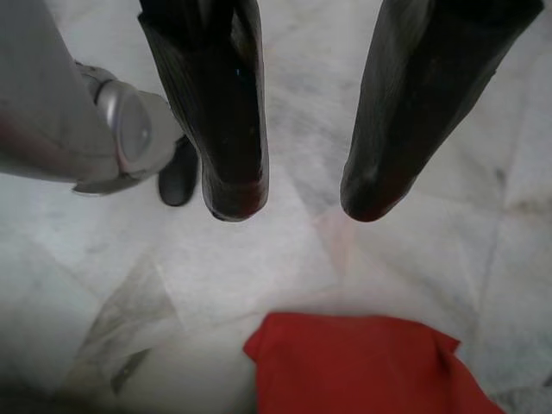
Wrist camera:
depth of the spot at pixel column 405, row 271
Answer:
63.4 cm
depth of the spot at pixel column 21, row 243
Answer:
60.8 cm
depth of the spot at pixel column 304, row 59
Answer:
62.1 cm
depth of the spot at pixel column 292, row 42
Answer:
62.0 cm
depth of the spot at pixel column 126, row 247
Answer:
61.4 cm
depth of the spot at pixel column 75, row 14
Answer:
60.5 cm
